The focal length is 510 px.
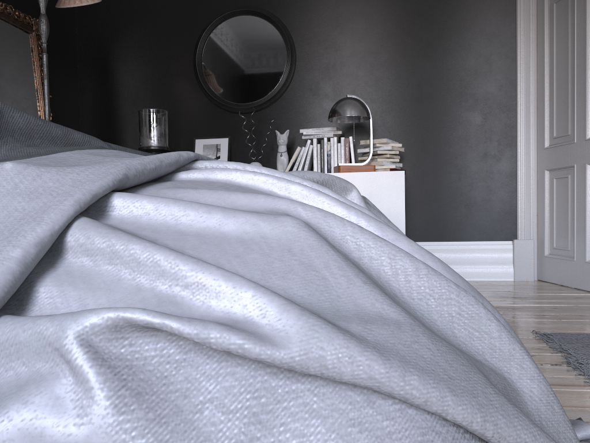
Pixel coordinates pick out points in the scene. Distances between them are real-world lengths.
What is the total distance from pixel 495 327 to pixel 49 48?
4644 millimetres

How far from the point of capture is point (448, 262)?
14.1 ft

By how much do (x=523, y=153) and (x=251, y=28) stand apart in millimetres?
2529

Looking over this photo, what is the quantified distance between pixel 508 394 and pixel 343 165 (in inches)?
125

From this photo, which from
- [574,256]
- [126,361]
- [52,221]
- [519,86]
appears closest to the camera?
[126,361]

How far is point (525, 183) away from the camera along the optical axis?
4.16m

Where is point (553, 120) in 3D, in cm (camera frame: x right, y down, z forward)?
(200, -86, 395)

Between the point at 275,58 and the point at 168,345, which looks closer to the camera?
the point at 168,345

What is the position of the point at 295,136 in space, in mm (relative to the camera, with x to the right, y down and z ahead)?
(3, -832, 4466)

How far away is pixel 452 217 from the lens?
429cm

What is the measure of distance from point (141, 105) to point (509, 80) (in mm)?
3194

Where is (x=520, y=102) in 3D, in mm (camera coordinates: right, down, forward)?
(1829, -1048, 4143)

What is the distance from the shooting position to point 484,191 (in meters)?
4.24

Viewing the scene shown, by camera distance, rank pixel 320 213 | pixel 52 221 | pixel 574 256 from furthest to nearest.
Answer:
pixel 574 256 → pixel 320 213 → pixel 52 221

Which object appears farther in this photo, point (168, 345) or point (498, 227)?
point (498, 227)

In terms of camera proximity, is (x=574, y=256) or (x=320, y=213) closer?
(x=320, y=213)

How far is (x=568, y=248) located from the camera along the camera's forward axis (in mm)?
3811

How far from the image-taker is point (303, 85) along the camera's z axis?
4.44 meters

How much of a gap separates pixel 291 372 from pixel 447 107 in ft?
13.6

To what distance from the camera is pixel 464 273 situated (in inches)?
167

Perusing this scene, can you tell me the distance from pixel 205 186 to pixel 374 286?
32cm

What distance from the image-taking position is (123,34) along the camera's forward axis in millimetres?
4673

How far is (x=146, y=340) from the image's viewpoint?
1.53 feet
